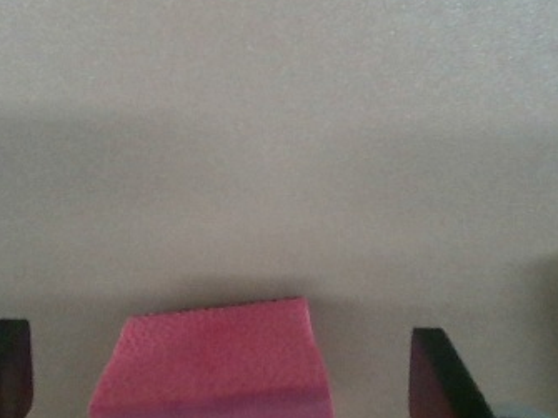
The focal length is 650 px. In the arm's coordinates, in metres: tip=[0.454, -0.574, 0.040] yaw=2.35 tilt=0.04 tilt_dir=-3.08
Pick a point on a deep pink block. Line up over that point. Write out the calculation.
Deep pink block: pixel (209, 398)
Going straight down, the gripper lands at: (221, 359)
Offset right in the picture ≈ -0.002 m
Offset up in the picture ≈ -0.004 m
Picture right, in the arm's axes = (cos(yaw), sin(yaw)) = (cos(2.35), sin(2.35)) = (-0.703, 0.711)
Picture up, in the arm's axes = (-sin(yaw), cos(yaw)) = (-0.711, -0.703)
Move = offset right × picture right + offset up × picture up = -0.002 × (-0.703, 0.711) + (-0.004) × (-0.711, -0.703) = (0.004, 0.001) m
New position = tip + move = (0.454, -0.574) + (0.004, 0.001) = (0.458, -0.573) m
Distance to move = √(0.004² + 0.001²) = 0.004 m
Lined up to begin with (within 0.02 m)? 0.004 < 0.02, so yes
